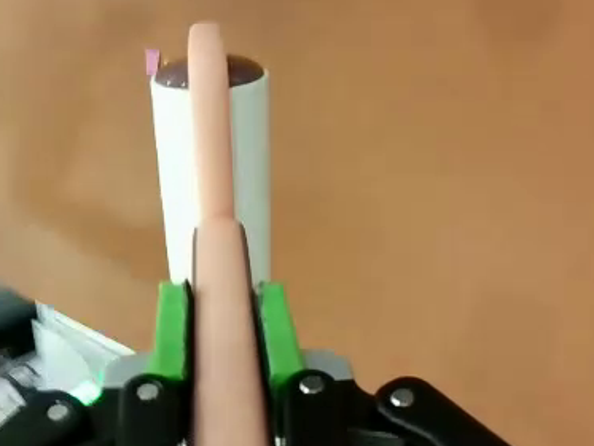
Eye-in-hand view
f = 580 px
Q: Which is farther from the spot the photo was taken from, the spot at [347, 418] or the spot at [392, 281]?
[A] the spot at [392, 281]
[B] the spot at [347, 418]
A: A
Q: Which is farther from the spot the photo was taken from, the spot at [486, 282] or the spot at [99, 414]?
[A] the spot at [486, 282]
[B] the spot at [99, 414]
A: A
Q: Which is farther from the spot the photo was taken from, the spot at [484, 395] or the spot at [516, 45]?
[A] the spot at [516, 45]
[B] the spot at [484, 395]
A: B
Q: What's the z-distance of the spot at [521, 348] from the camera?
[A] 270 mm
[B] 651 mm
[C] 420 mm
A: C
